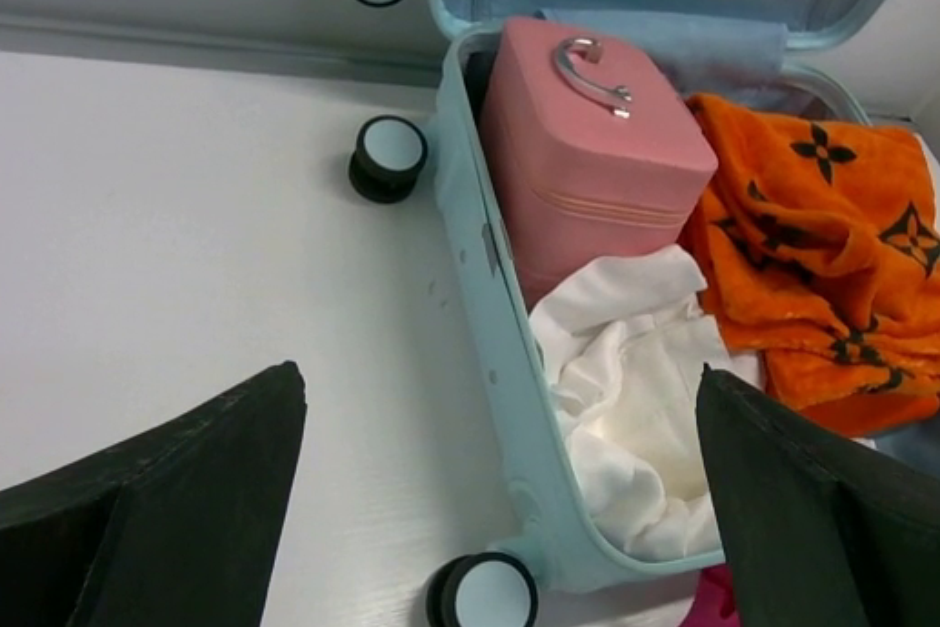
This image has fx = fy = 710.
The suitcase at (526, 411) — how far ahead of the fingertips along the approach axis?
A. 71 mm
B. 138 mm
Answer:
B. 138 mm
